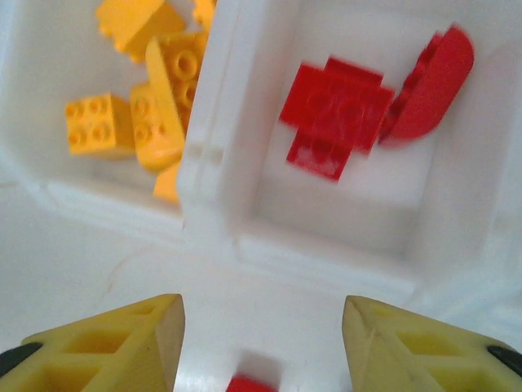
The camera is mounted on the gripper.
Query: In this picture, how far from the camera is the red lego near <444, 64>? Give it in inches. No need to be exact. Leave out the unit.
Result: 6
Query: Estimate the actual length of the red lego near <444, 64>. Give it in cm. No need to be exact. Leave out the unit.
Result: 6
